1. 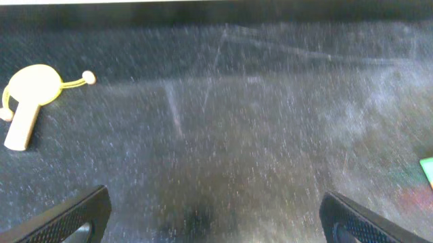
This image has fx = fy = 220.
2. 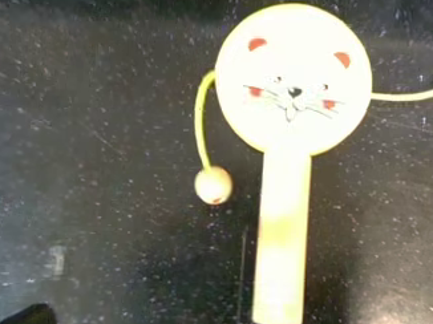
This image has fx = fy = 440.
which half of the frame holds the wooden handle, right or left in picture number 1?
Left.
